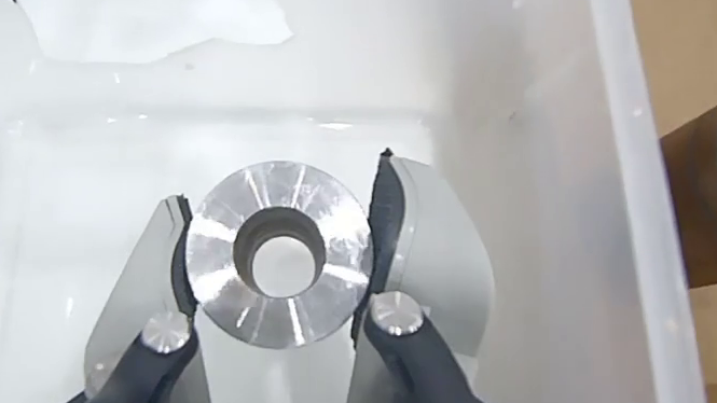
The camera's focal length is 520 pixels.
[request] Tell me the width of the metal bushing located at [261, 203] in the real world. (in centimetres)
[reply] About 3.9 cm, judging by the image.
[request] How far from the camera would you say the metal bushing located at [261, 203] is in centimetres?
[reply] Close to 11.0 cm.
